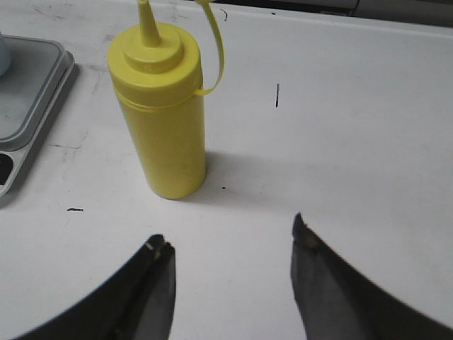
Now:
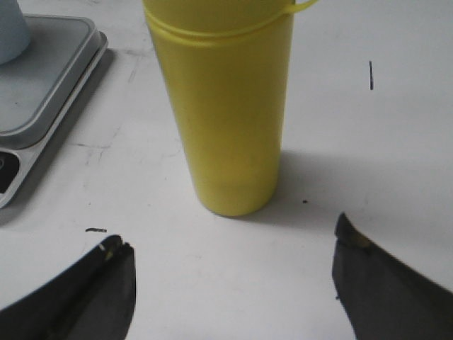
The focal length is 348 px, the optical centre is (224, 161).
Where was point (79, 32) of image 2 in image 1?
[52, 54]
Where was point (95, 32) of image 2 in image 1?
[64, 54]
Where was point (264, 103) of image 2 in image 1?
[187, 135]
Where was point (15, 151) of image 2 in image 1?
[8, 153]
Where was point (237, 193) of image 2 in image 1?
[175, 184]
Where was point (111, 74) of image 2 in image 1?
[78, 86]
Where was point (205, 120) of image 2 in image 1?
[151, 145]
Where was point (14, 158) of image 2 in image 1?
[8, 158]
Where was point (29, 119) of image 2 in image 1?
[19, 129]
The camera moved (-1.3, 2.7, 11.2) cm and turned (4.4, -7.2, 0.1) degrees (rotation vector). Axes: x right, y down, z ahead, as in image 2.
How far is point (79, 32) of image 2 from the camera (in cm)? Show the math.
Match in image 1: (52, 54)
Lens distortion: small
Without the rotation = (52, 54) rotated by (-4.4, 7.2, -0.1) degrees = (106, 88)
Parallax in y = 88 - 32 = 56 px
Pixels from centre = 88 - 161 = -73 px
Depth = (focal length * move down - pixels from centre * move ahead) / parallax = (348 * 2.7 - (-73) * 11.2) / 56 = (939.6 - (-817.6)) / 56 = 1757.2 / 56 = 31.4 cm
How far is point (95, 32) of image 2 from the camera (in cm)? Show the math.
Match in image 1: (64, 54)
Lens distortion: small
Without the rotation = (64, 54) rotated by (-4.4, 7.2, -0.1) degrees = (117, 87)
Parallax in y = 87 - 32 = 55 px
Pixels from centre = 87 - 161 = -74 px
Depth = (focal length * move down - pixels from centre * move ahead) / parallax = (348 * 2.7 - (-74) * 11.2) / 55 = (939.6 - (-828.8)) / 55 = 1768.4 / 55 = 32.2 cm
